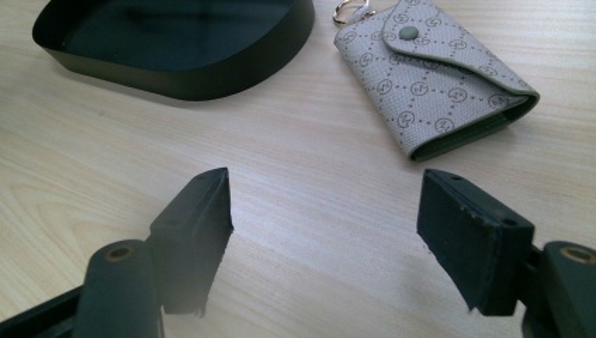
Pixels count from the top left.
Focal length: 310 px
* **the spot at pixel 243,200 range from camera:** 16.9 centimeters.
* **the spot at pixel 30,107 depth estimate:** 27.7 centimeters.
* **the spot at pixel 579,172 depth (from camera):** 13.4 centimeters.
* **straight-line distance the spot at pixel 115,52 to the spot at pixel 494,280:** 33.6 centimeters.
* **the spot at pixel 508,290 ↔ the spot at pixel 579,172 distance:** 10.4 centimeters.
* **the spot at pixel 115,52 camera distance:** 28.7 centimeters.
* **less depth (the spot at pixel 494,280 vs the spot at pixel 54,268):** The spot at pixel 494,280.
